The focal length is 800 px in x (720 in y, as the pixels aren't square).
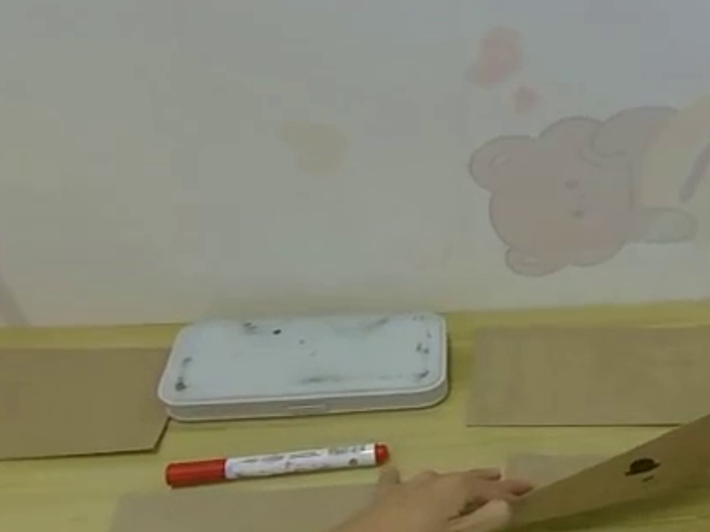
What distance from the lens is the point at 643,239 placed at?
64.6 cm

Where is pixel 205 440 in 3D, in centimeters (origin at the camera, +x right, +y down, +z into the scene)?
(-9.9, 13.7, 62.7)

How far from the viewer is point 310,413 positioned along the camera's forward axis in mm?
630

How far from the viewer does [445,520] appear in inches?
18.58

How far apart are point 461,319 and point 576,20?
298mm

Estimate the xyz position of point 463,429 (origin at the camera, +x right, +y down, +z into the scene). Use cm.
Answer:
(8.0, 13.7, 61.4)

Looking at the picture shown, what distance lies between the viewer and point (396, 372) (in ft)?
2.069

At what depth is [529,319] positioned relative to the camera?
679mm

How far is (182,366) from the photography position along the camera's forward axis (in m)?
0.663

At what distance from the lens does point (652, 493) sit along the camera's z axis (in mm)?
502

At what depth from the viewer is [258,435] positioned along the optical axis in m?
0.620

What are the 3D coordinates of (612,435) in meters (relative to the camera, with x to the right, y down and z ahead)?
(0.191, 0.144, 0.589)

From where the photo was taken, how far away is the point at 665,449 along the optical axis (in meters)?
0.480
